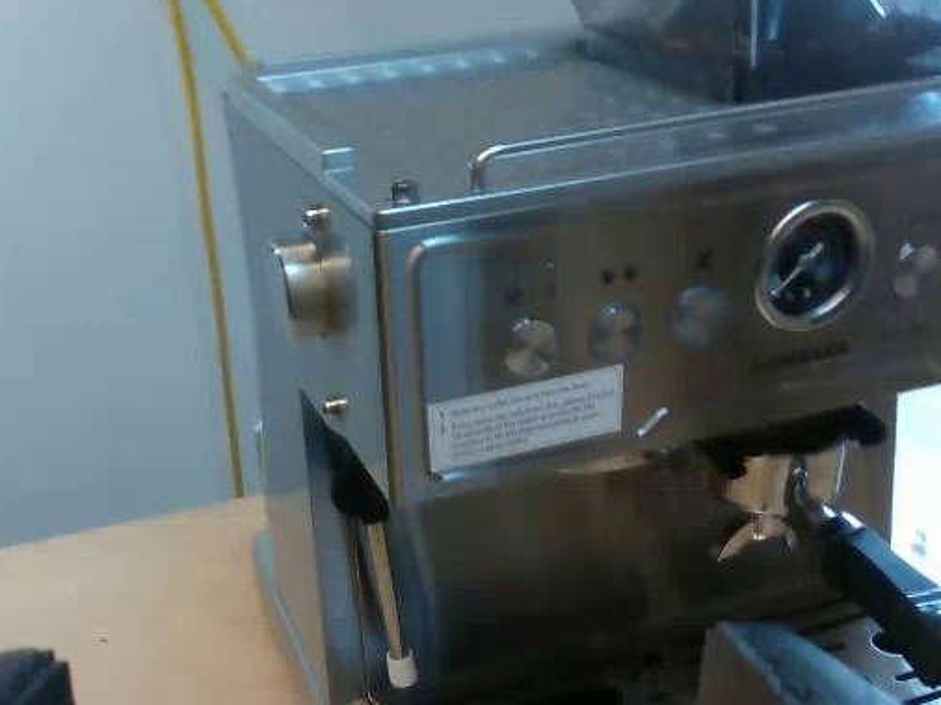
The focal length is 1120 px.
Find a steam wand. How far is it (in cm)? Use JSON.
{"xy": [380, 588], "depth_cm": 49.3}
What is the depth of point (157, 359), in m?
1.176
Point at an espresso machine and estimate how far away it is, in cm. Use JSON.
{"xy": [588, 417], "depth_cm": 37.4}
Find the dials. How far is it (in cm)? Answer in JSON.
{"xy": [616, 332], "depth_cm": 36.3}
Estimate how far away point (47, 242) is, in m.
1.094
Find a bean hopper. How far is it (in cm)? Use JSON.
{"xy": [679, 38], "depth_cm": 44.6}
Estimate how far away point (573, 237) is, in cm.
34.4
